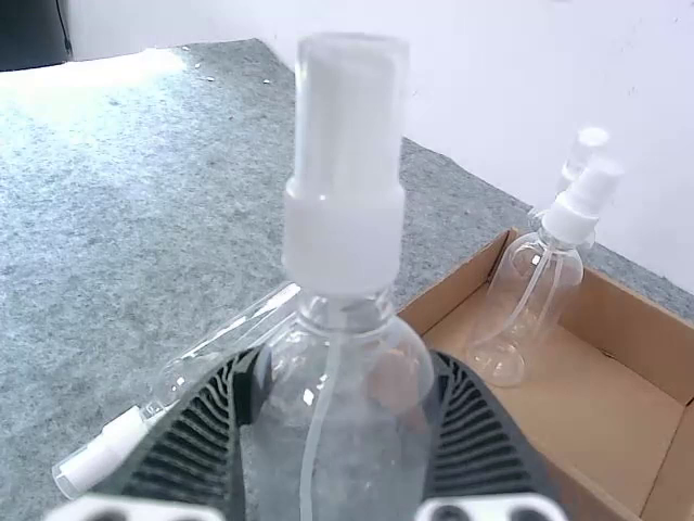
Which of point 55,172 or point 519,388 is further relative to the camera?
point 55,172

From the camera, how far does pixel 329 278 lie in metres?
0.09

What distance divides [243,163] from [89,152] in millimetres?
120

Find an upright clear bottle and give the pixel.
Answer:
[337,380]

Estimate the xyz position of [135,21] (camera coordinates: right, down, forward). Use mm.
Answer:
(-390, -422, 861)

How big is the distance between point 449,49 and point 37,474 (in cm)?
46.7

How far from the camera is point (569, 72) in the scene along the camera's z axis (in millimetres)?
419

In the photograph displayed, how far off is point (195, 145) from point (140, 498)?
398 millimetres

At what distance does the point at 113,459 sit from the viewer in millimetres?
218

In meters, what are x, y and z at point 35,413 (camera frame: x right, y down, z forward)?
(-0.157, 0.074, 0.238)

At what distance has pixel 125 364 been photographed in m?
0.27

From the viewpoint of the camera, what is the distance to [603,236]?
0.45 metres

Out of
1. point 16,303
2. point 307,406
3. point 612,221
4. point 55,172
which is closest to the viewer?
point 307,406

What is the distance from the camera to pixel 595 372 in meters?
0.33

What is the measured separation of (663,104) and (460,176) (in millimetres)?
180

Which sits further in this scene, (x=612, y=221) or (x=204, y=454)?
(x=612, y=221)

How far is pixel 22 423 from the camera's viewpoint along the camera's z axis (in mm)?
233

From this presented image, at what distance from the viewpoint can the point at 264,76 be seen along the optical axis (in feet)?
1.85
